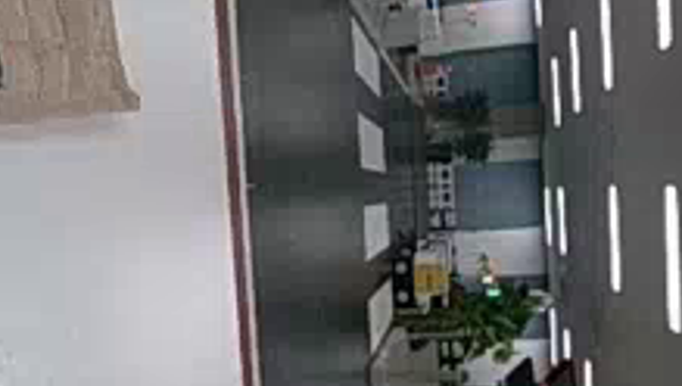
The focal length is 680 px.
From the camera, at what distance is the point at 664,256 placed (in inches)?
257.96

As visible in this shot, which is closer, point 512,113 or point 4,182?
point 4,182

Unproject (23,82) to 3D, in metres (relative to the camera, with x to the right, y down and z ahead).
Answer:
(-0.152, -0.053, 0.311)

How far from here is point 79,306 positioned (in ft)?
1.18

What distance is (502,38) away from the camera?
36.214ft

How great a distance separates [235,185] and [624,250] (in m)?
6.31

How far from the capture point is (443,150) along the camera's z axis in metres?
11.06

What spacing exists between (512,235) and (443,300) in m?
2.28

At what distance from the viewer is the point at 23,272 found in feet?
1.04

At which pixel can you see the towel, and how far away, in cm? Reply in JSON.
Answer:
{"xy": [45, 7], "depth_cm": 33.3}

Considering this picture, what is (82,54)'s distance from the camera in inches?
14.13

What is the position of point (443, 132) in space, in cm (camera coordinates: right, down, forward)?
(158.6, -94.0, 1107.1)

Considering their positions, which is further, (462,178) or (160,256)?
(462,178)

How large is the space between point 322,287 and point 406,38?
468.3 centimetres

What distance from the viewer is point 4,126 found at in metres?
0.31

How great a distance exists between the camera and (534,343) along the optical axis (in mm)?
11118

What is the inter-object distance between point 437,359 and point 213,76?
9.46m

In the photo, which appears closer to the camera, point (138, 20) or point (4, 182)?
point (4, 182)
